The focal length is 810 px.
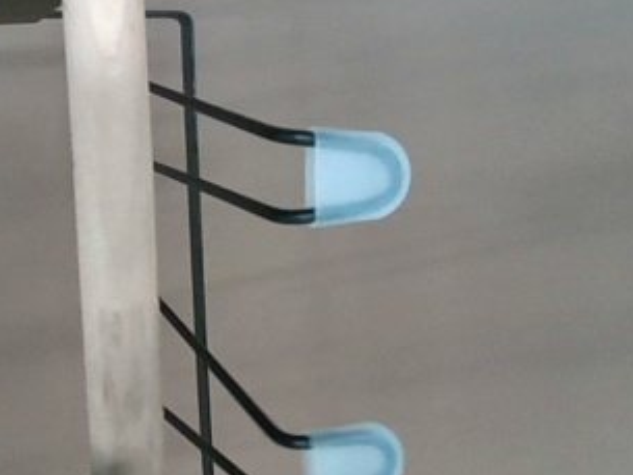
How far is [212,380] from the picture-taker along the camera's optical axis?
0.435 metres

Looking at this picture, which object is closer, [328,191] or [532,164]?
[328,191]

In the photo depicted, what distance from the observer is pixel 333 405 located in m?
0.453

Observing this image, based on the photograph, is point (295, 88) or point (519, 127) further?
point (519, 127)

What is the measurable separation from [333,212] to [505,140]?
27.6 cm

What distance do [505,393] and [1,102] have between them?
12.31 inches

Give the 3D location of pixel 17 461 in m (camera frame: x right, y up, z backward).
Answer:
(-0.165, -0.125, -0.428)

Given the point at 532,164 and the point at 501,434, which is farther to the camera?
the point at 501,434

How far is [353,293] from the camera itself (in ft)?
1.428

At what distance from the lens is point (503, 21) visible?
408mm

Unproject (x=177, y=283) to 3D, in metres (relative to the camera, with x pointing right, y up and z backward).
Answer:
(-0.073, -0.024, -0.415)

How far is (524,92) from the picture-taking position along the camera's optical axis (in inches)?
16.54

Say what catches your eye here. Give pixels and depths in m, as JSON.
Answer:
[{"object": "rod", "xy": [106, 193], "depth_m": 0.124}]

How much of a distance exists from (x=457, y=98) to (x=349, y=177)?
26.2cm

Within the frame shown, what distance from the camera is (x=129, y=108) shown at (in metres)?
0.122

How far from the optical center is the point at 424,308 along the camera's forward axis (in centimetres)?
44.5

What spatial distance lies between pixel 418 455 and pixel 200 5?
0.276 meters

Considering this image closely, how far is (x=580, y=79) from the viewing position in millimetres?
424
